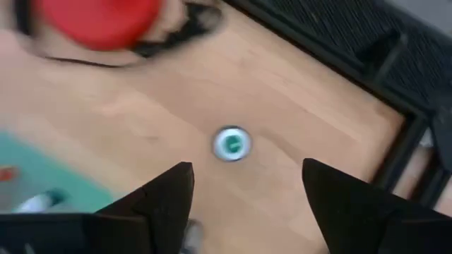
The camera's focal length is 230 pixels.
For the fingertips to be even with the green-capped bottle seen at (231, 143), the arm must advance 159 mm.
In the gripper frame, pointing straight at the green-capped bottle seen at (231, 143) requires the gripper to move down.
